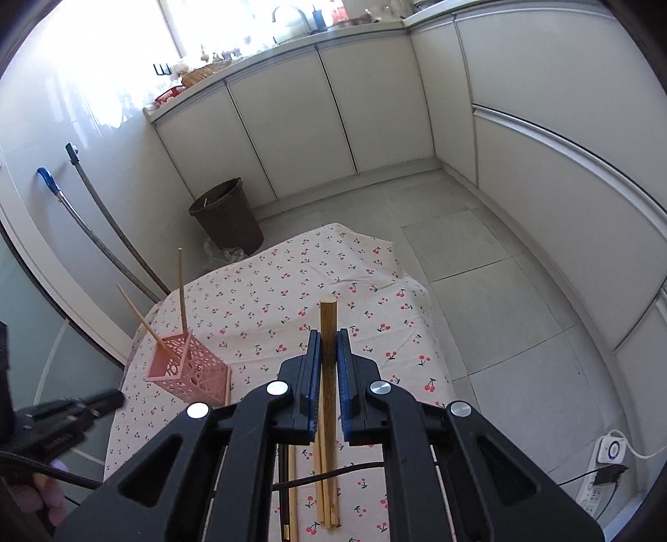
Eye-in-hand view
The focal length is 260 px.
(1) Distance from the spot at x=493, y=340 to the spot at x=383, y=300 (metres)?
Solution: 0.362 metres
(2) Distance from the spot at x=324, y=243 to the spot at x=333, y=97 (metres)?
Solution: 0.787 metres
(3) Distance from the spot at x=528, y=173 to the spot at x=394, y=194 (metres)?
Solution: 0.668 metres
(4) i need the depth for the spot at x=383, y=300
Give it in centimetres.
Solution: 38.0 centimetres
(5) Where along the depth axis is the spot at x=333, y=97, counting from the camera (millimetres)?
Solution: 896 millimetres
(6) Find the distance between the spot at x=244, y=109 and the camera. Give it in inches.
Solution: 35.0 inches
